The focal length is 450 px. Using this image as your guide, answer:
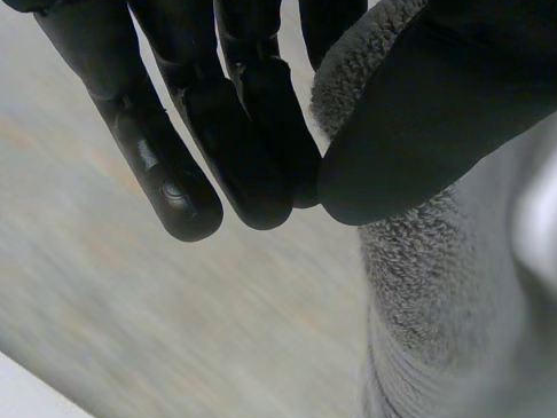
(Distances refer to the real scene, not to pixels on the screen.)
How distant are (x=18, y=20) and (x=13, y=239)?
0.275m

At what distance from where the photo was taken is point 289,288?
1.942 ft

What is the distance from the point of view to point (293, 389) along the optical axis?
58.8cm

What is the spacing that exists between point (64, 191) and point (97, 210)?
0.047 metres

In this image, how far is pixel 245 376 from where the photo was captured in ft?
1.926

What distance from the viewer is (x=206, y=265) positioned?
1.937ft

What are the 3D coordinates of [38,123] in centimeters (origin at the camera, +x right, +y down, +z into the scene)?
(-29.9, -10.7, 59.1)

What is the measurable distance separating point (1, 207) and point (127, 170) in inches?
6.37

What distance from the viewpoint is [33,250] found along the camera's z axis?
0.587 meters

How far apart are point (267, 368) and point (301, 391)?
0.056 metres

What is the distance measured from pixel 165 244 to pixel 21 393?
0.249 metres

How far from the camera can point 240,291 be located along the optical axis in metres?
0.590

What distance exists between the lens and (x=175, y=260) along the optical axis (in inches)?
23.22

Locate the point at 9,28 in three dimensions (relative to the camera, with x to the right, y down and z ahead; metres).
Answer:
(-0.332, -0.223, 0.594)

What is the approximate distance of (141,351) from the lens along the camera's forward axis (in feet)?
1.921

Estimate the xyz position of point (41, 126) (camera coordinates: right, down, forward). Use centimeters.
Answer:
(-29.5, -10.3, 59.1)

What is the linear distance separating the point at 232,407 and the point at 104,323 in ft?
0.648

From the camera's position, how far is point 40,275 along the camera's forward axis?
586 mm
